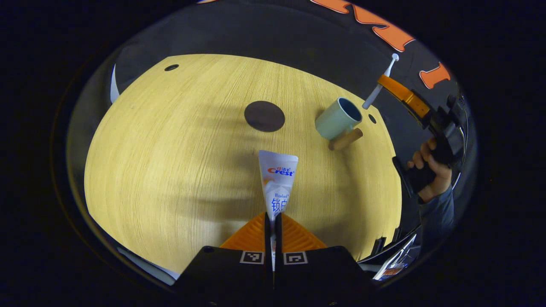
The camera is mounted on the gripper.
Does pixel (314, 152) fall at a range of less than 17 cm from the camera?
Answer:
Nope.
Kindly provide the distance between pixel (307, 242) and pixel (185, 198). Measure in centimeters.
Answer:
18.4 cm.
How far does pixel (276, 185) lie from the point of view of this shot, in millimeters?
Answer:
141 mm.
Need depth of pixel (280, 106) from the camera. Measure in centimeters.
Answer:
31.0 cm.
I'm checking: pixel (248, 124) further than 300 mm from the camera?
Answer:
Nope.
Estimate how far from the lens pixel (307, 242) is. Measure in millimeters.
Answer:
82 mm.
